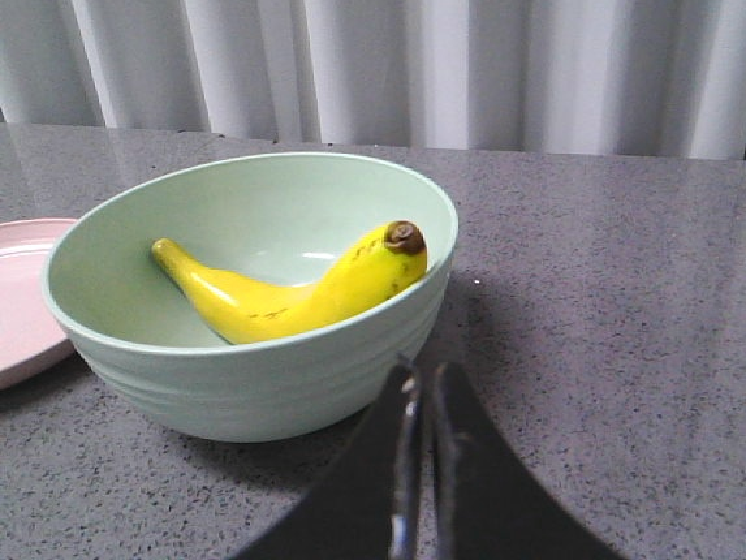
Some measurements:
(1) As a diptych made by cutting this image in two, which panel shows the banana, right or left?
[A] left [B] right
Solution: [A]
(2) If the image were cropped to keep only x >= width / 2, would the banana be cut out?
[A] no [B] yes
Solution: [B]
